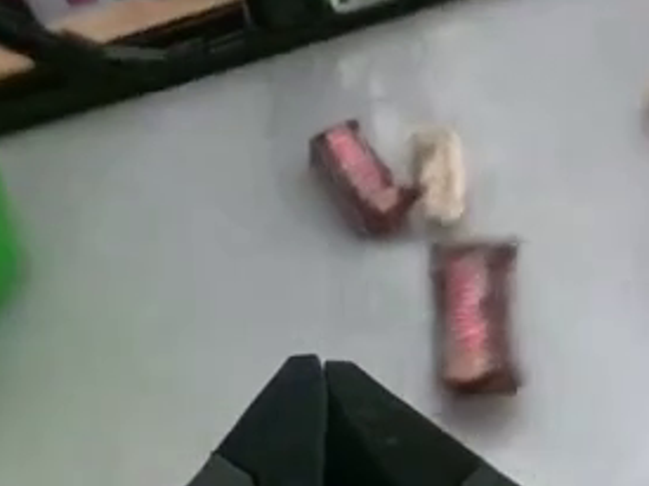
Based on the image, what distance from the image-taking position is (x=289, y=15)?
1.860 ft

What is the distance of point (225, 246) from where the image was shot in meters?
0.447

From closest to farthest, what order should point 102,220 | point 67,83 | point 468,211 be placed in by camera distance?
1. point 468,211
2. point 102,220
3. point 67,83

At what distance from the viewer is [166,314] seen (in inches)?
16.44

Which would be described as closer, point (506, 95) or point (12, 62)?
point (506, 95)

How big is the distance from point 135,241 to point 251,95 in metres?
0.152

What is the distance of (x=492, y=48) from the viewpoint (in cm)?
52.7

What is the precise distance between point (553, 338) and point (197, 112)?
0.312 metres

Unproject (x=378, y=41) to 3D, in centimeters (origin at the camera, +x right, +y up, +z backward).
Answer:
(3.8, 14.7, -56.8)

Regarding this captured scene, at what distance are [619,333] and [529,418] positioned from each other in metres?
0.059

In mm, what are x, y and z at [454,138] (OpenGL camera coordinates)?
(71, 58, -437)

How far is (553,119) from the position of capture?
0.462 metres

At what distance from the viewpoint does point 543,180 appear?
42.9cm

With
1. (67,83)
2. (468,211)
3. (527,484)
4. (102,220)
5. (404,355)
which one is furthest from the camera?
(67,83)

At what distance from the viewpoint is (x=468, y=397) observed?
343mm

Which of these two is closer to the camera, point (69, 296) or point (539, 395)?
point (539, 395)

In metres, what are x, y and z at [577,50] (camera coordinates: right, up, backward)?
(0.159, 0.122, -0.505)

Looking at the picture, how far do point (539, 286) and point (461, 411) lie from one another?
79 millimetres

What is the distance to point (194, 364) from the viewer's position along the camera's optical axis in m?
0.388

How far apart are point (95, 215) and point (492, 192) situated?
0.819 ft

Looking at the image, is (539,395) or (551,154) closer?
(539,395)

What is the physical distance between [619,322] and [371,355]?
0.367ft

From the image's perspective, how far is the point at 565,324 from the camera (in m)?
0.361
